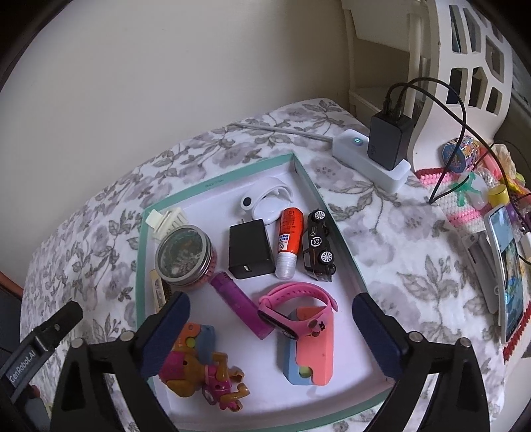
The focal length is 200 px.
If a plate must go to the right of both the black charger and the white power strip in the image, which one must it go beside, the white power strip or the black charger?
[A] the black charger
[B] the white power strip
[B] the white power strip
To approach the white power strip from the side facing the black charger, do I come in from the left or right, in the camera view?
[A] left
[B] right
[A] left
